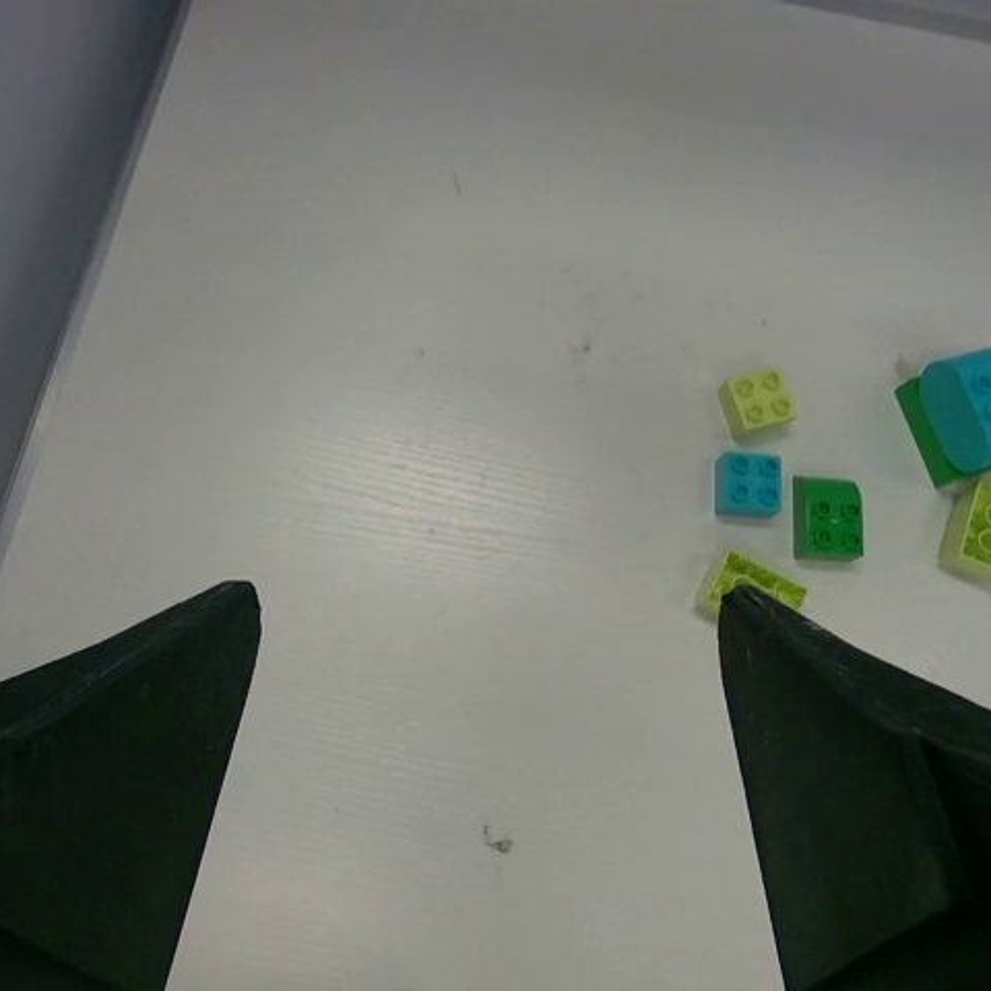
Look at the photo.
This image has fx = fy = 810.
The cyan lego at (977, 401) would end up on which side, left or right, if the picture were turned through 180°? left
Sweeping sideways from the photo's centre, which direction gets you to the edge without ever passing the cyan lego at (977, 401), right or left? left
